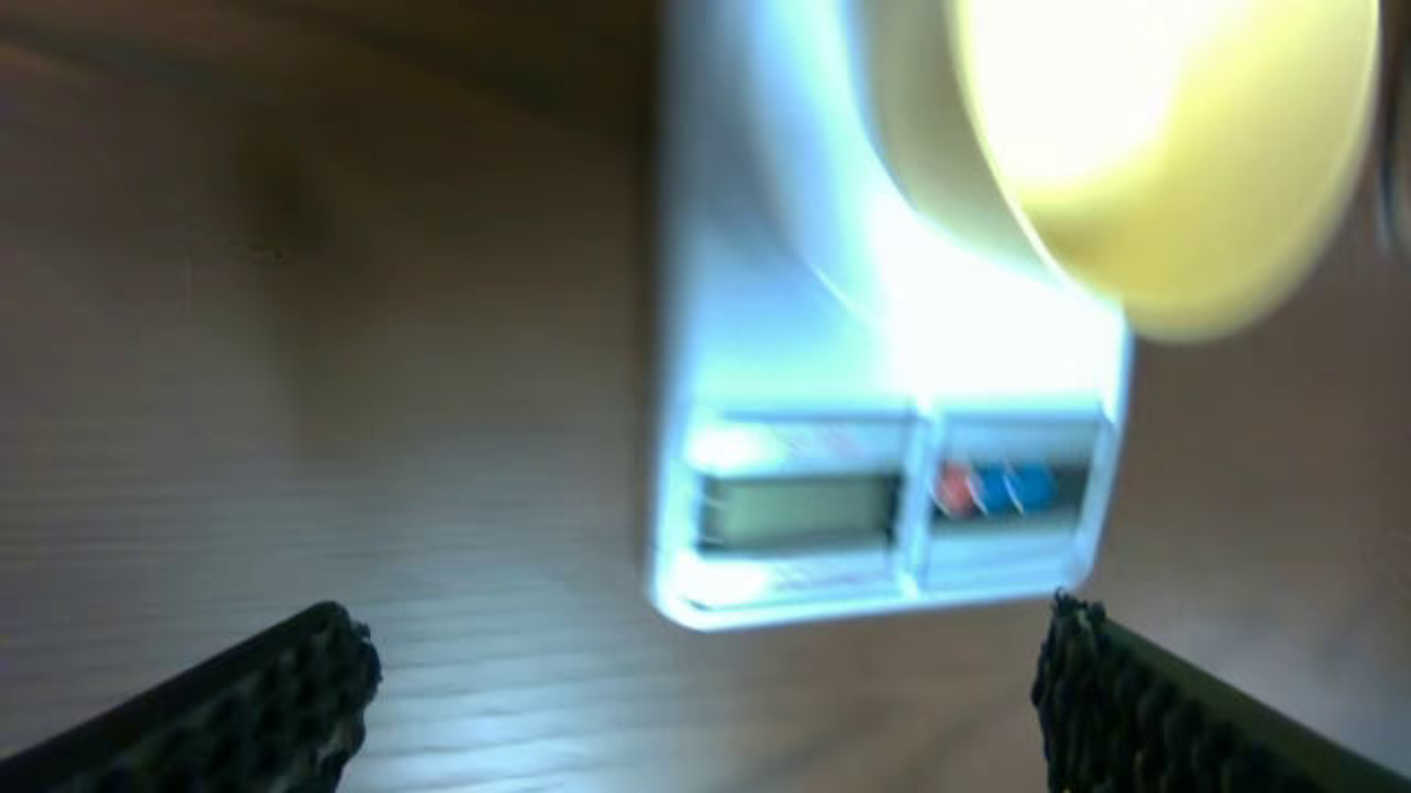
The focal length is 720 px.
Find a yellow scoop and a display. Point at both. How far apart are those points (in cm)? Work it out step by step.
Yellow scoop: pixel (1125, 135), depth ≈ 18.5 cm
Display: pixel (766, 514), depth ≈ 19.3 cm
Difference in the image plane ≈ 13.7 cm
Depth difference = 19.3 − 18.5 = 0.8 cm
Distance = √(difference in the image plane² + depth difference²) = √(13.7² + 0.8²) = 13.7 cm
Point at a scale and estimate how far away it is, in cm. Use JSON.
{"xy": [894, 375], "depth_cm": 19.8}
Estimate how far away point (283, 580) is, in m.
0.169
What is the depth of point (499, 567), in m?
0.187
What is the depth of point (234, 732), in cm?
7.2
